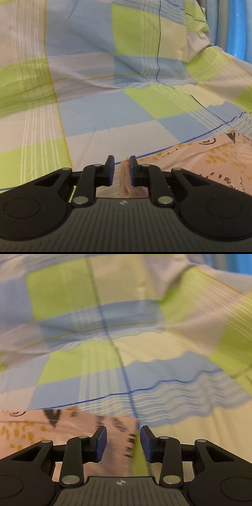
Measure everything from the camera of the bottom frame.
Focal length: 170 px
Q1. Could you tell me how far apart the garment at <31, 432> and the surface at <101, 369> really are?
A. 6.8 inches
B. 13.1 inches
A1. A.

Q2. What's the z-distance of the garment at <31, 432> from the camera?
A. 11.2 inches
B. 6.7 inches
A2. B.

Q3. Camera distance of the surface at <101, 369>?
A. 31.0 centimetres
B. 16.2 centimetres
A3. A.

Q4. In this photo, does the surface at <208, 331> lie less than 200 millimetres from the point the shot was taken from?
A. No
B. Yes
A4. A.

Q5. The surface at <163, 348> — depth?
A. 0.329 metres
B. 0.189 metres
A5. A.

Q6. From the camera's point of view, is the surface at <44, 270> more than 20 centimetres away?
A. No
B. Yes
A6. B.

